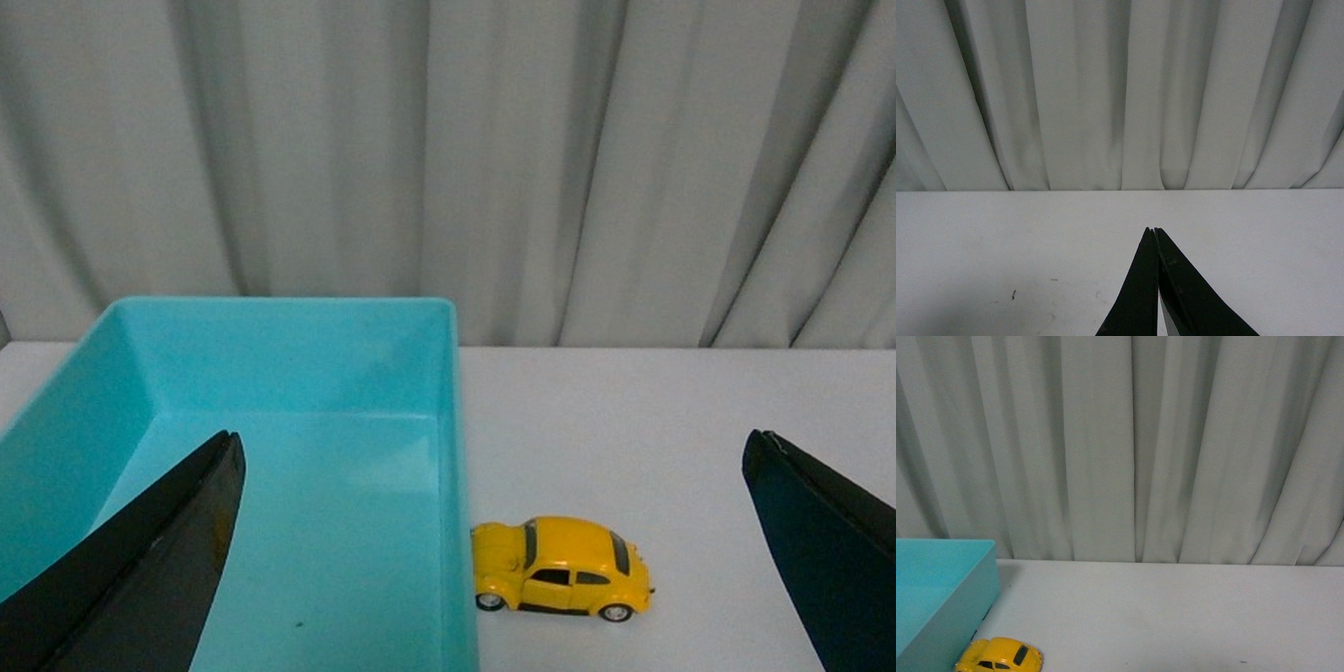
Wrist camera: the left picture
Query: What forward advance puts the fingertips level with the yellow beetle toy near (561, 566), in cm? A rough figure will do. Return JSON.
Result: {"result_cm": 14}
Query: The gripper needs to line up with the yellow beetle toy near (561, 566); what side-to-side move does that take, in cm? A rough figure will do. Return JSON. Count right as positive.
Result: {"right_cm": 6}
